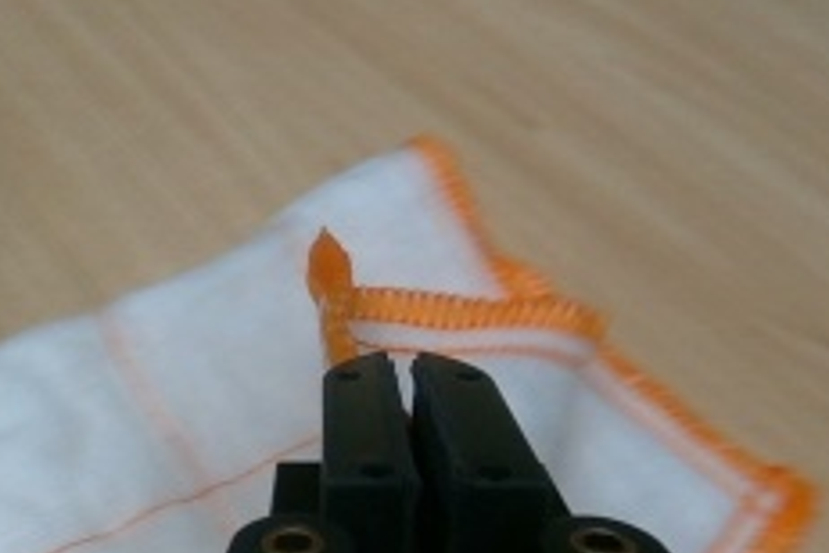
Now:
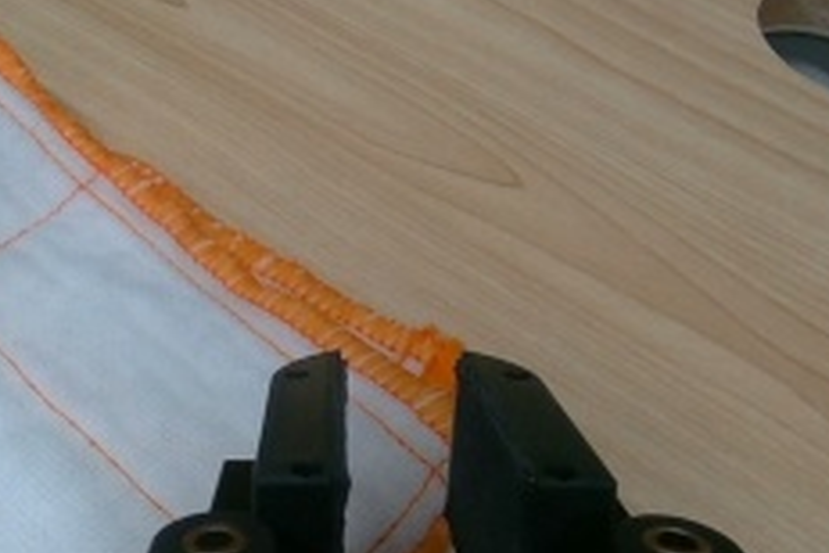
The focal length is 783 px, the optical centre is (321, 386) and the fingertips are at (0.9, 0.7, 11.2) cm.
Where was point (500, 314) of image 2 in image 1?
out of view
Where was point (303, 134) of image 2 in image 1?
[651, 267]
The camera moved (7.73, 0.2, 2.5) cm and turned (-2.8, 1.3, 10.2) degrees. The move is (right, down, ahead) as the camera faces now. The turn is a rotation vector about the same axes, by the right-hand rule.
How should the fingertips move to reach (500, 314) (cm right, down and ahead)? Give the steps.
Match in image 1: out of view, so can't triangulate
Depth ≈ 15.5 cm
Right of the camera = (x - centre x) * depth / focal length = (500 - 321) * 15.5 / 783 = 3.5 cm
Down from the camera = (y - centre y) * depth / focal length = (314 - 386) * 15.5 / 783 = -1.4 cm
Offset = (right, down, depth) - fingertips = (3.5, -1.4, 15.5) - (0.9, 0.7, 11.2) = (2.6, -2.1, 4.3) cm
Is that point where the fingertips would close? no
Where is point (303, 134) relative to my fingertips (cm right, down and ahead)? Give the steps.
Match in image 1: (651, 267)
Lens distortion: small
Corrected for the turn = (651, 267) rotated by (2.8, -1.3, -10.2) degrees = (604, 174)
Disparity in x = 604 - 303 = 301 px
Pixels from centre = 604 - 321 = 283 px
Depth = (focal length * move right - pixels from centre * move ahead) / disparity = (783 * 7.73 - 283 * 2.5) / 301 = (6052.59 - 707.5) / 301 = 5345.09 / 301 = 17.8 cm
Right of the camera = (x - centre x) * depth / focal length = (303 - 321) * 17.8 / 783 = -0.4 cm
Down from the camera = (y - centre y) * depth / focal length = (134 - 386) * 17.8 / 783 = -5.7 cm
Offset = (right, down, depth) - fingertips = (-0.4, -5.7, 17.8) - (0.9, 0.7, 11.2) = (-1.3, -6.4, 6.6) cm
Is that point where the fingertips would close? no
